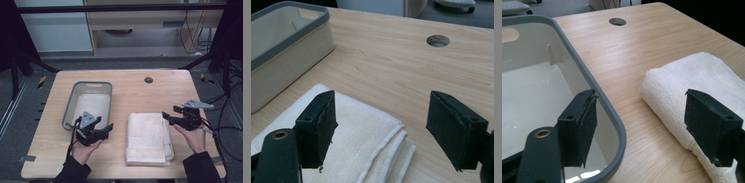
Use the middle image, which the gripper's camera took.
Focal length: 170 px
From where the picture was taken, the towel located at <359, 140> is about 18.2 centimetres away.
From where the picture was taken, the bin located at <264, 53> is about 25.5 centimetres away.
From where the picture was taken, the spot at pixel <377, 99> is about 27.7 centimetres away.
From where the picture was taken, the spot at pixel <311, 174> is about 16.5 centimetres away.
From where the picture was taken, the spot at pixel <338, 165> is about 17.0 centimetres away.
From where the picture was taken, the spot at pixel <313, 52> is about 34.0 centimetres away.
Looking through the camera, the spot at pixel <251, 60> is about 24.3 centimetres away.
